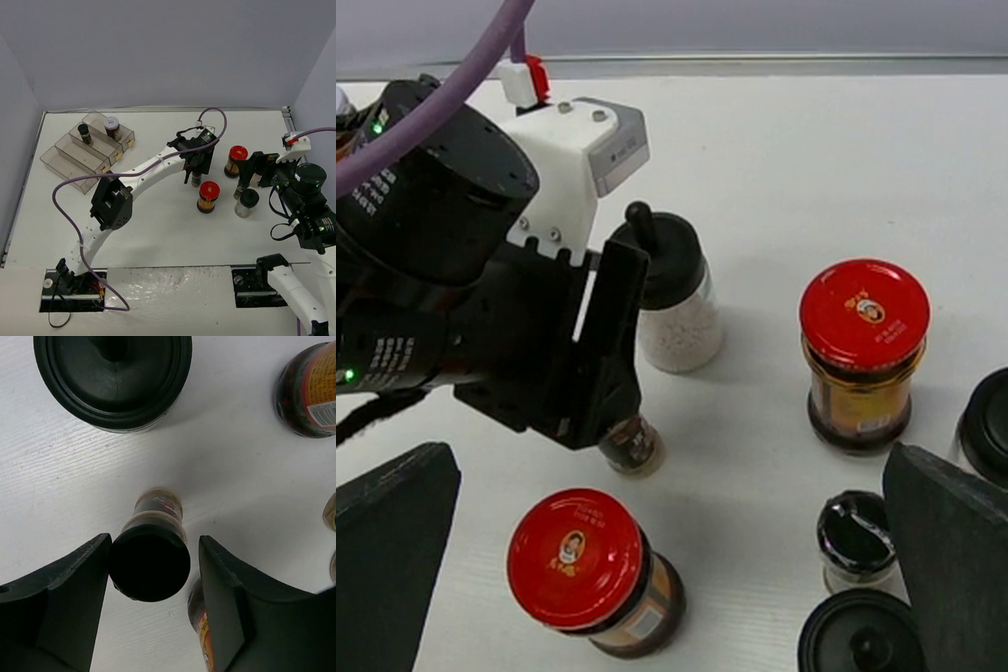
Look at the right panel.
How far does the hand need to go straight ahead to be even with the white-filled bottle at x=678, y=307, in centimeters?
23.8 cm ahead.
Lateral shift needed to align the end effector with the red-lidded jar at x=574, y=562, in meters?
Around 0.043 m to the left.
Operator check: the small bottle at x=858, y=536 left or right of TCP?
Confirmed: right.
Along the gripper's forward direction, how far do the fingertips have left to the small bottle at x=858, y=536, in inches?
I'd say 3.0 in.
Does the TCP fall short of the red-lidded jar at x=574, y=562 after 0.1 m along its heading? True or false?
False.
